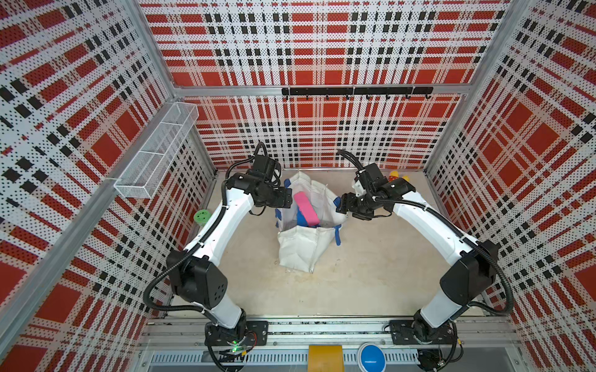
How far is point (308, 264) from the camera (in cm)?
87.1
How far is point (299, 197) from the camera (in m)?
0.981
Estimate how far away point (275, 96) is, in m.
0.957
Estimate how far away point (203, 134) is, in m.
1.092
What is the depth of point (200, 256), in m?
0.441
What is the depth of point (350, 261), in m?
0.913
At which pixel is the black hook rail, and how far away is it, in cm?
(364, 93), 90.9 cm
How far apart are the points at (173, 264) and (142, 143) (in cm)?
51.3
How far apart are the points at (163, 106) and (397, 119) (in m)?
0.974
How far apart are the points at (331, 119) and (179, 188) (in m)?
0.740
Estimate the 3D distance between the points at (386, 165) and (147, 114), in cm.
109.7
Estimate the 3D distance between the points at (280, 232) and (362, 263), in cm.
38.3
